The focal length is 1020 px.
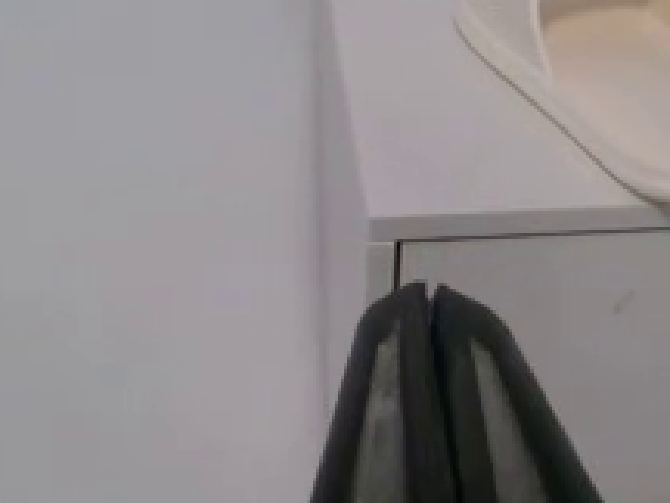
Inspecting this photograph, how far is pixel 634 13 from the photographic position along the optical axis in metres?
0.368

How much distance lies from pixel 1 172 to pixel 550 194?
33.7cm

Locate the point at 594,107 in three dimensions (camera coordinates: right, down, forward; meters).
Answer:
(0.079, -0.044, 0.319)

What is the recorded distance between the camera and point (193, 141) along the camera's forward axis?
538 millimetres

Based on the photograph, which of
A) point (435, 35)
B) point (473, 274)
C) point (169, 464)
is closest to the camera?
point (473, 274)

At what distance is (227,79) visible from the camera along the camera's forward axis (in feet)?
1.707

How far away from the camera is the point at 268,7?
1.651ft

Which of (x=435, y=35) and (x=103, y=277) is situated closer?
(x=435, y=35)

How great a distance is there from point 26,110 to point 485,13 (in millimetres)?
256

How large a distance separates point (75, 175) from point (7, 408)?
174 mm

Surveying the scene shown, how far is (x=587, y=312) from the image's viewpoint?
1.024ft

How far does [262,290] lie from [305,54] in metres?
0.144

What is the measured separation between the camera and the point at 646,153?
0.970ft

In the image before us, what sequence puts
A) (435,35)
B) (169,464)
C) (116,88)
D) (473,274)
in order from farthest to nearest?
(169,464) → (116,88) → (435,35) → (473,274)

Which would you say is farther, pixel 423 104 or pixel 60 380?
pixel 60 380

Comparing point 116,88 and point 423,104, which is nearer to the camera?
point 423,104

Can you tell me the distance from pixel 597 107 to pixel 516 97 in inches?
1.41

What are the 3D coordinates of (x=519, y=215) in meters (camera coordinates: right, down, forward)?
(0.052, -0.010, 0.290)

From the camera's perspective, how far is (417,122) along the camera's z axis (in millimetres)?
330

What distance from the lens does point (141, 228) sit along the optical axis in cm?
56.3

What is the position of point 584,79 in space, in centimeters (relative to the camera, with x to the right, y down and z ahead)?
(8.0, -5.4, 33.2)

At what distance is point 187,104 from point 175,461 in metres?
0.254

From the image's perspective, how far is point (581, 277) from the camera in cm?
30.5
